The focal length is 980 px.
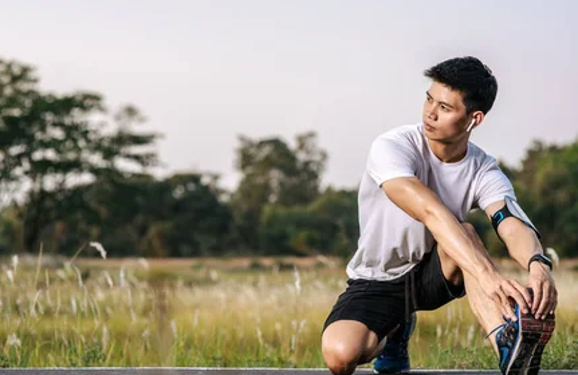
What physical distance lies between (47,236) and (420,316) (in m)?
42.7

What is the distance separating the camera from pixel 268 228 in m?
69.2

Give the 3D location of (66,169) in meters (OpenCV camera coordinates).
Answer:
(-10.07, -0.82, 44.69)

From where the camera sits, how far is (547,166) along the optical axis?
70504 mm

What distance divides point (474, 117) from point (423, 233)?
0.68m

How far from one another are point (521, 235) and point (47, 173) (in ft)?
136

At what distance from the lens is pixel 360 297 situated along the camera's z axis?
5.35 meters

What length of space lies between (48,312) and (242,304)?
16.0 feet

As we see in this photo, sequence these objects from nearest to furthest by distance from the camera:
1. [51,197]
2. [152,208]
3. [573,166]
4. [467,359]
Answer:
1. [467,359]
2. [51,197]
3. [152,208]
4. [573,166]

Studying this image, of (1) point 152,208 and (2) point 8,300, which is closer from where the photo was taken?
(2) point 8,300

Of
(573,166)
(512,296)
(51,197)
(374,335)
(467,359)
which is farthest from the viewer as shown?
(573,166)

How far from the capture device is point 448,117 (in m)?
4.89

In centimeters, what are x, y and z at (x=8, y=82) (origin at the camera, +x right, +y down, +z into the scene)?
(-1268, -476, 4470)

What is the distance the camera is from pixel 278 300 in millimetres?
9666

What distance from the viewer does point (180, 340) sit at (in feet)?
23.3

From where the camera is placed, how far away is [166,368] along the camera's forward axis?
573 centimetres

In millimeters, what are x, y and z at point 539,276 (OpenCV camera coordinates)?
(1096, 390, 4266)

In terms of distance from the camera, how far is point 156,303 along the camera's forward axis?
2588 mm

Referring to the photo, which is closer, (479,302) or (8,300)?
(479,302)

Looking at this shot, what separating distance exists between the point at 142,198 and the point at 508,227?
143 feet

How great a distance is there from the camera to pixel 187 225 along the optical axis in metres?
61.8

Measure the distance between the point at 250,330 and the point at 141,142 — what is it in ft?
128

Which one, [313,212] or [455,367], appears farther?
[313,212]
